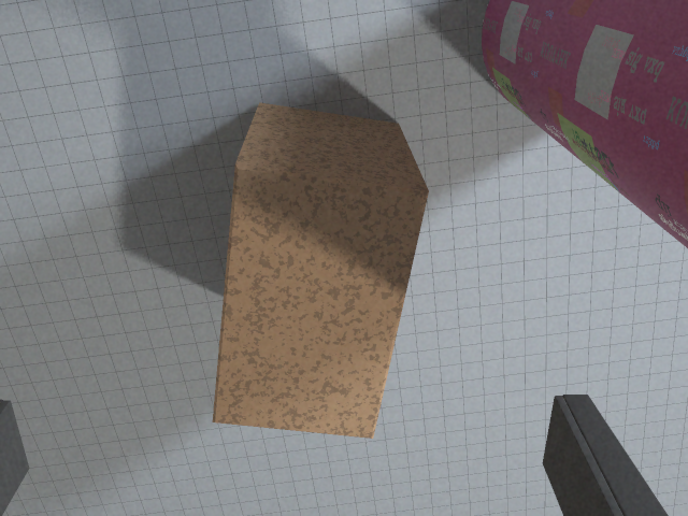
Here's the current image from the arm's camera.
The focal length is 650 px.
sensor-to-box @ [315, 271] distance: 16.0cm.
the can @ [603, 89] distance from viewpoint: 11.2cm.
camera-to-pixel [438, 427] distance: 26.8cm.
